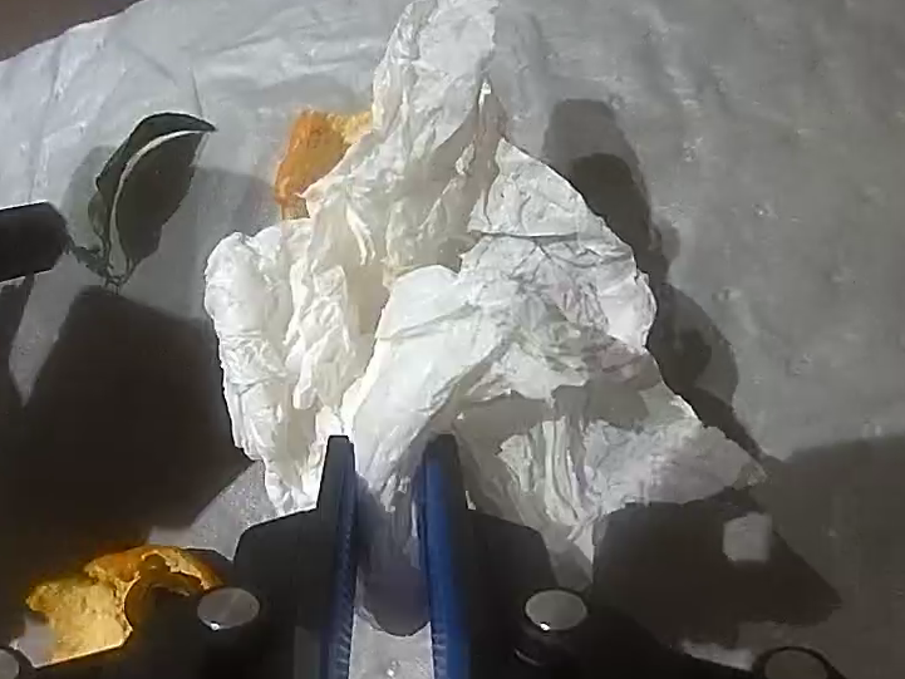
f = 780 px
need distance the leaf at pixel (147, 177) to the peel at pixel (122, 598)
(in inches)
6
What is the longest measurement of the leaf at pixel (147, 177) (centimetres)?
6
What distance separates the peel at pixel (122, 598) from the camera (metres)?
0.20
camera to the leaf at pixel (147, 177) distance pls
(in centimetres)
27
